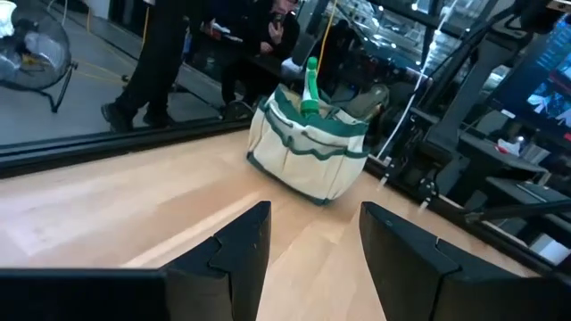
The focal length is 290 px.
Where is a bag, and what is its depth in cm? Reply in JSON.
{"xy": [306, 151], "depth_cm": 40.5}
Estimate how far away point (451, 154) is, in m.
0.617
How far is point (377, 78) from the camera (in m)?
3.504
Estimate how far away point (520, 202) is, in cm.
90.2
